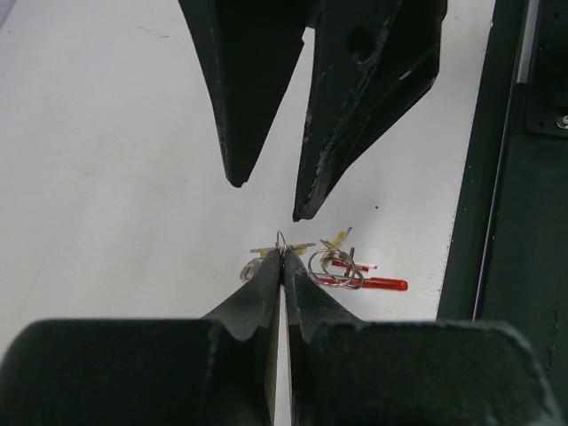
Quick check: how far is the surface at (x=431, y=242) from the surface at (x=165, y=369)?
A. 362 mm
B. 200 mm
A. 362 mm
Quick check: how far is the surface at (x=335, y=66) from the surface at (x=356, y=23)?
14 mm.
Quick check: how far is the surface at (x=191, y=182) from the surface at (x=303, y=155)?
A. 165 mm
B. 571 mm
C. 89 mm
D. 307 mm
D. 307 mm
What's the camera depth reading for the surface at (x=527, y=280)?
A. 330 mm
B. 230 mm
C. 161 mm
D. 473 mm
A. 330 mm
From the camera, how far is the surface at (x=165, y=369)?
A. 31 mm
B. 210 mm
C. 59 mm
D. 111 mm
A. 31 mm
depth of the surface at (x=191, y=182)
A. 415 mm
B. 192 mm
A. 415 mm
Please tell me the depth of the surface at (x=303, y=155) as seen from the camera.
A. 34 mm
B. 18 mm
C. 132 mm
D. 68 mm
C. 132 mm
